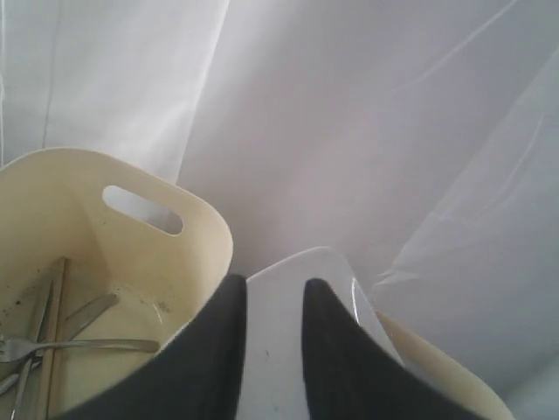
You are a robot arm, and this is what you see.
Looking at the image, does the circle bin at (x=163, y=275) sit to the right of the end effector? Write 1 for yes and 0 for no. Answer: 0
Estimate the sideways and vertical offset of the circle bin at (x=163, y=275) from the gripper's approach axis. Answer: left 0.104m; down 0.142m
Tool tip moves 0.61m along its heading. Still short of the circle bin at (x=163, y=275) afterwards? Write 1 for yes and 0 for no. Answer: 0
